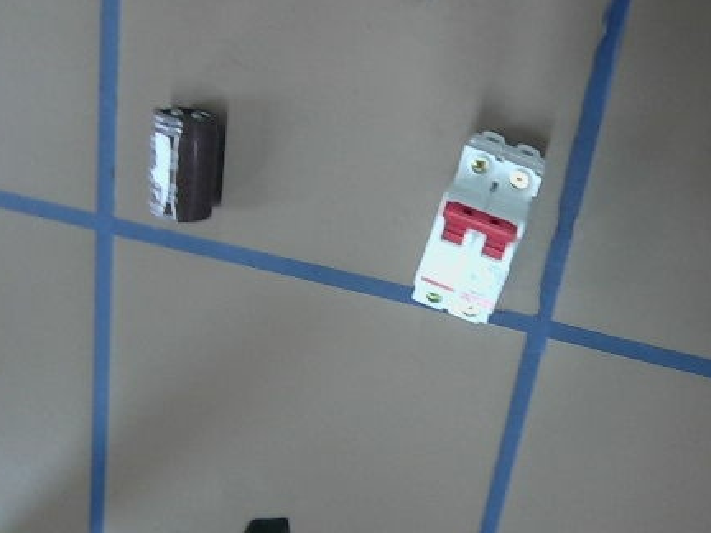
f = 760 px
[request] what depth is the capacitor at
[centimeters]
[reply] 35.6 cm.
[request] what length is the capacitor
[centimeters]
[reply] 5.4 cm.
